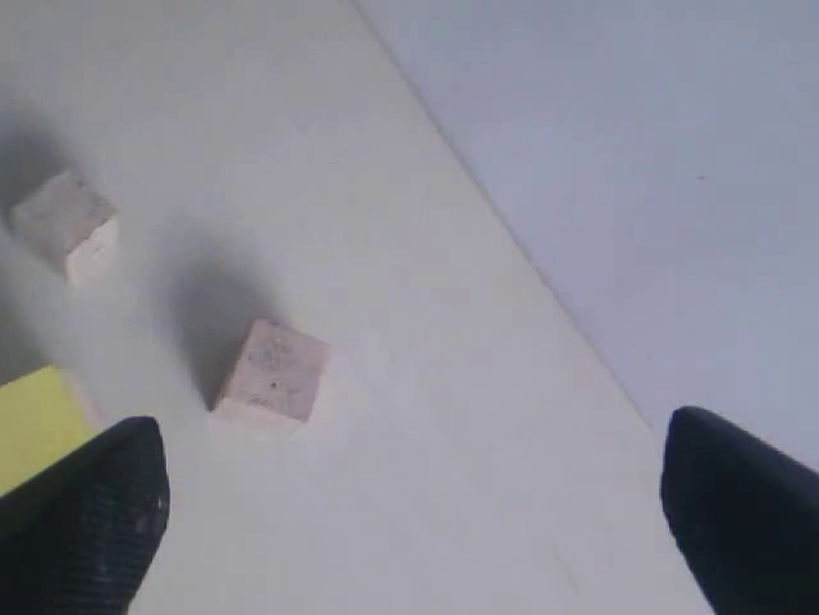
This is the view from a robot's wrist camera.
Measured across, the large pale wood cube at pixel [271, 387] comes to 1.9 in.
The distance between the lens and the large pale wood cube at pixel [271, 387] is 14.2 in.
